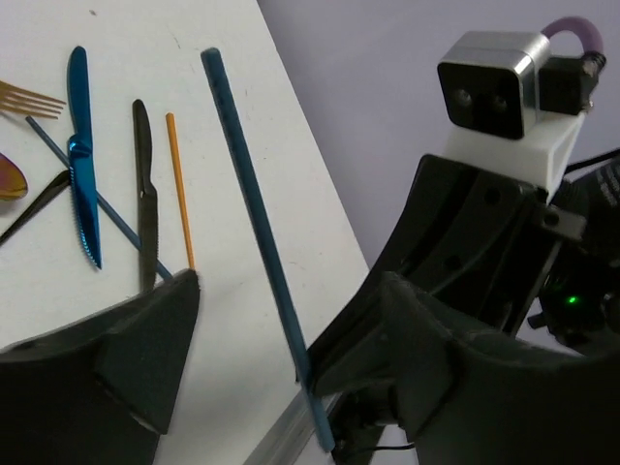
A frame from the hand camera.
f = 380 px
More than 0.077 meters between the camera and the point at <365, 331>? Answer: yes
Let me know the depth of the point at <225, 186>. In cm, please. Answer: Maybe 47.7 centimeters.
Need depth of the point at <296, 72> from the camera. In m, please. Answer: Close to 0.771 meters.
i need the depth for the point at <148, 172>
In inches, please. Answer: Somewhere near 15.0 inches.
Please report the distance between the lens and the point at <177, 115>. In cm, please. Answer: Around 44.4 centimeters.
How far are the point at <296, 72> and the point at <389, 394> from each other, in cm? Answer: Estimated: 62.0 centimeters.
